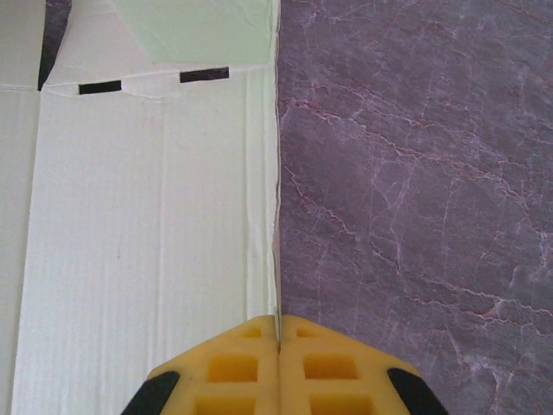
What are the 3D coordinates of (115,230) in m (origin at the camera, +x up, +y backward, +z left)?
(-0.010, -0.128, 0.063)

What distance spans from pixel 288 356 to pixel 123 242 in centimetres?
8.6

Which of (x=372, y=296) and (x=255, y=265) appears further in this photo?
(x=372, y=296)

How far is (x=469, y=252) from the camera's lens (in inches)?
6.48

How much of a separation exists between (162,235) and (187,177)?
2.4 cm

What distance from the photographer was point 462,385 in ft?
0.489

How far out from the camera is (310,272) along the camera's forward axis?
153 millimetres

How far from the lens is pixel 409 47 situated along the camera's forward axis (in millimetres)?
191

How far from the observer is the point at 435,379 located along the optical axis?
14.8cm

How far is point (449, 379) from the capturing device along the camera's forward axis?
0.488 ft

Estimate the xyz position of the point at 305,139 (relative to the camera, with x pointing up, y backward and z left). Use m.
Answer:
(0.033, -0.169, -0.013)

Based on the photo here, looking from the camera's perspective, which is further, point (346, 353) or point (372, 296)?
point (372, 296)

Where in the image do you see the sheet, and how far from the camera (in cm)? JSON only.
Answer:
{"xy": [147, 242], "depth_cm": 12.8}

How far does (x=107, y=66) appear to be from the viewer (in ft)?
0.465

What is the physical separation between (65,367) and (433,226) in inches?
6.51

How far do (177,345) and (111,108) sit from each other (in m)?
0.097

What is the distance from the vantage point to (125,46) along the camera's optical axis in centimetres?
14.4
